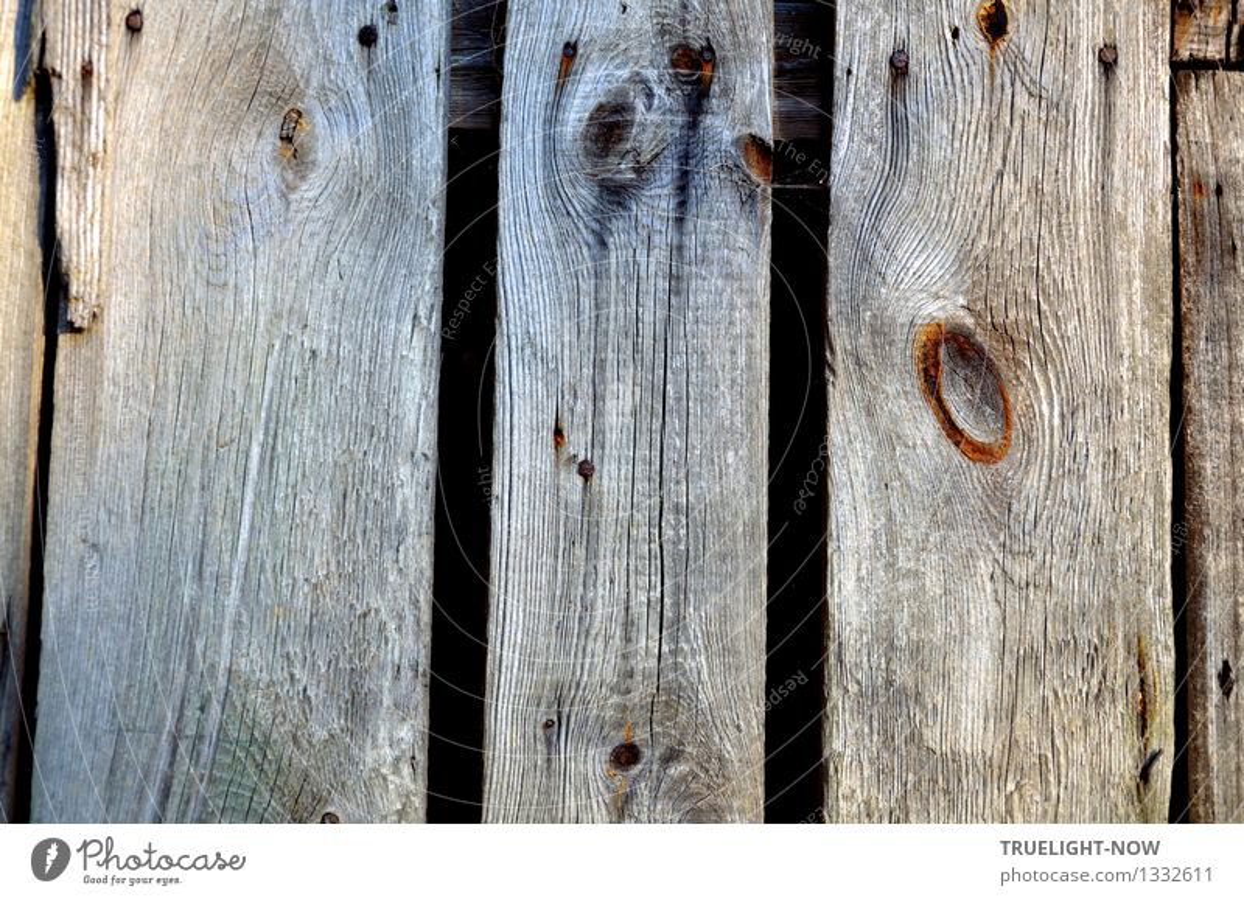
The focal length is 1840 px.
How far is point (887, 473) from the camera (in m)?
0.749
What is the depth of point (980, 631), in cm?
75.2
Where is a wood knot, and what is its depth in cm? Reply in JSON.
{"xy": [963, 392], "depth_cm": 74.9}
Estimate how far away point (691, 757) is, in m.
0.744
